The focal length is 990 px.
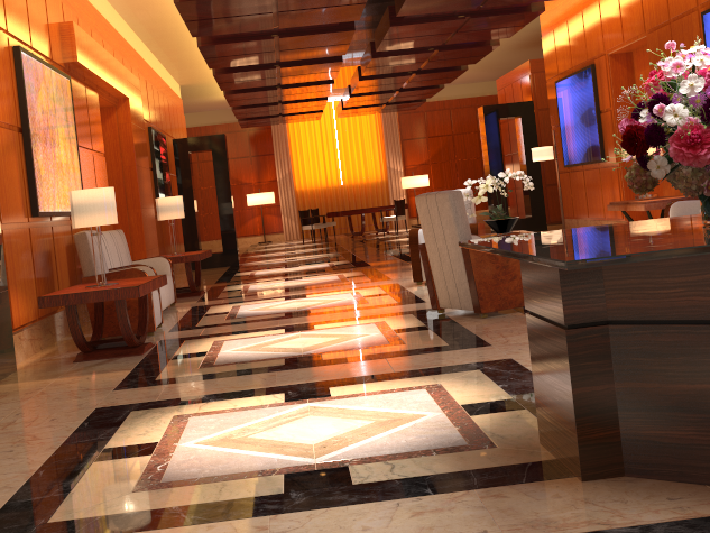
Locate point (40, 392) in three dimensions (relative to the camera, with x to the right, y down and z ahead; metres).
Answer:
(-1.95, 0.78, 6.18)

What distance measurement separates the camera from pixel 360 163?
30195mm

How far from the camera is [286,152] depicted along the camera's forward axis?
2998 cm

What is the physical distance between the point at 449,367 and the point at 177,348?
2.79m

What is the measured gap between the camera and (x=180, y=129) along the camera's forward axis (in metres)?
21.9

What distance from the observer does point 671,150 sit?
3203 mm

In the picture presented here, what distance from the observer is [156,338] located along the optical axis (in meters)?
8.38

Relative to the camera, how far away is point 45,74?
9.11 metres

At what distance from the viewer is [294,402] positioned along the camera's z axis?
16.4 feet

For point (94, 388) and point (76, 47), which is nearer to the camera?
point (94, 388)

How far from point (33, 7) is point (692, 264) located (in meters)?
7.71

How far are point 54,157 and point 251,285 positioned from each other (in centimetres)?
449

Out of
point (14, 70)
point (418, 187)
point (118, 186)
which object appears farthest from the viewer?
point (418, 187)

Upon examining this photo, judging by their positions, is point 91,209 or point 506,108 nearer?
point 91,209

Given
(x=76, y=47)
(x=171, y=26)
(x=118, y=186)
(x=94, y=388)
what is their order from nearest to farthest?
(x=94, y=388)
(x=76, y=47)
(x=118, y=186)
(x=171, y=26)

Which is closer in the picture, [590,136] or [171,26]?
[590,136]

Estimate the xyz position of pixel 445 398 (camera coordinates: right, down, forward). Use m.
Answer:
(0.42, 0.61, 4.68)

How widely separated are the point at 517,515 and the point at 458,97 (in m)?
28.3

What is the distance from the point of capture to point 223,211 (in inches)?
733

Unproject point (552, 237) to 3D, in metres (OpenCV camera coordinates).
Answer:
(0.74, -0.11, 3.74)

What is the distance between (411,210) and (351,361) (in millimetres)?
24623

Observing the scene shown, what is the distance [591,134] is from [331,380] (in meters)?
10.6

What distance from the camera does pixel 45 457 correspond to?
14.3ft
